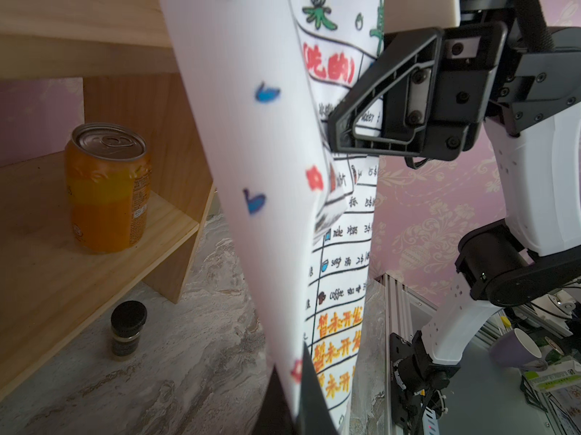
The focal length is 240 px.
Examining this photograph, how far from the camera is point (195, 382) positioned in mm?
408

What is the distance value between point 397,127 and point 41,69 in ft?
0.565

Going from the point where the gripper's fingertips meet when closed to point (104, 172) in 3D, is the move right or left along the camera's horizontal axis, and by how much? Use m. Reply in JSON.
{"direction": "left", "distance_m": 0.155}

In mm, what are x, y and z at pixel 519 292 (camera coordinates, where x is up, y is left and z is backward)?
(-93, -304, -320)

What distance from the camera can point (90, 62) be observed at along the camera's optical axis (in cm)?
11.0

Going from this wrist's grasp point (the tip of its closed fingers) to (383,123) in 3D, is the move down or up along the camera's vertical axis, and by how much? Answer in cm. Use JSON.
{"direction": "up", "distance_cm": 10.5}

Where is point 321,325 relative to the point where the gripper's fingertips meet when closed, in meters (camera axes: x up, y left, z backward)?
(-0.024, -0.021, -0.081)

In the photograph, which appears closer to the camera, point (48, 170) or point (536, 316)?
point (48, 170)

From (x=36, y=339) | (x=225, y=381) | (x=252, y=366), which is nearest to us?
(x=36, y=339)

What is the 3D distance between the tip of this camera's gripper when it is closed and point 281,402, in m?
0.031

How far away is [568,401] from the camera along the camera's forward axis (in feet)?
3.533

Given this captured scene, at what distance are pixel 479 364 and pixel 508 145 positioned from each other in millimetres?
782

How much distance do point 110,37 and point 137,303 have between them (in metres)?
0.331

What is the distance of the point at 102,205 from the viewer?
22.0 cm

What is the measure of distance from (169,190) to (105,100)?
12.5 cm

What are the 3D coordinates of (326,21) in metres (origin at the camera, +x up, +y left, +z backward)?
(0.081, -0.016, -0.106)

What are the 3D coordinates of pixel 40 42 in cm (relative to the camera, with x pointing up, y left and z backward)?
(6.2, 9.4, -9.2)

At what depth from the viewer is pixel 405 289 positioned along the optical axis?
33.00 inches

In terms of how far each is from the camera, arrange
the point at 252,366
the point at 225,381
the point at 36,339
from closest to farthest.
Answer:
1. the point at 36,339
2. the point at 225,381
3. the point at 252,366

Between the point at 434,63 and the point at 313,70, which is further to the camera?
the point at 434,63

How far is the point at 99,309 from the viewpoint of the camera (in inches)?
9.21

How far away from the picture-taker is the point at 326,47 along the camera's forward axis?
0.361 feet

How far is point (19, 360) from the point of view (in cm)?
18.7

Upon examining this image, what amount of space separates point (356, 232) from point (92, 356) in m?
0.440

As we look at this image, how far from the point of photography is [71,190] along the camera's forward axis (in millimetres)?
214

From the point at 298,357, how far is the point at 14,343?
252 mm

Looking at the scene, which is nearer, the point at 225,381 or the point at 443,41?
the point at 443,41
